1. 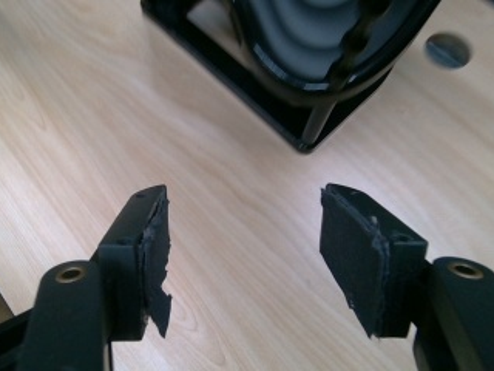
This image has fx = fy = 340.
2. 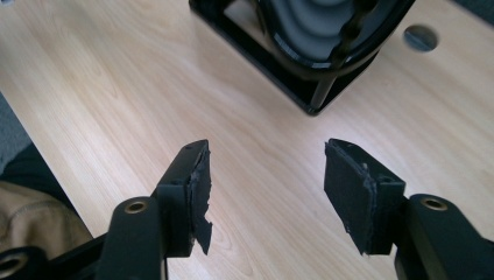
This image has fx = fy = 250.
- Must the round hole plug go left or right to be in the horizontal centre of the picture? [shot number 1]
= left
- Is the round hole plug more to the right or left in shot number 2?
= right
